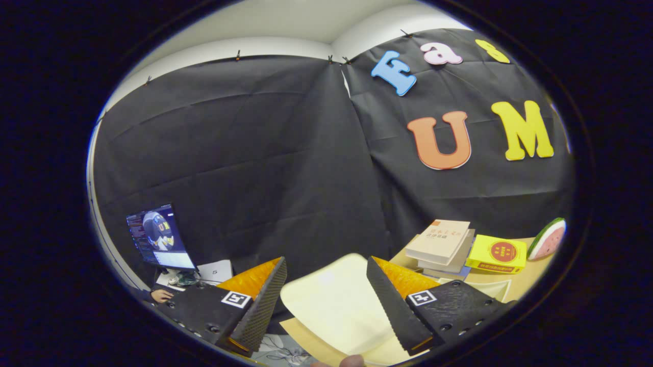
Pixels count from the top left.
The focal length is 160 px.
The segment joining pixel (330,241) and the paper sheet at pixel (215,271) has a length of 755 millimeters.
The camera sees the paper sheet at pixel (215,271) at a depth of 641 millimeters.
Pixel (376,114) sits 902 millimeters from the camera.
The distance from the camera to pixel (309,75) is 775 millimeters.
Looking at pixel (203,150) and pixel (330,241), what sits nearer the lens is pixel (203,150).
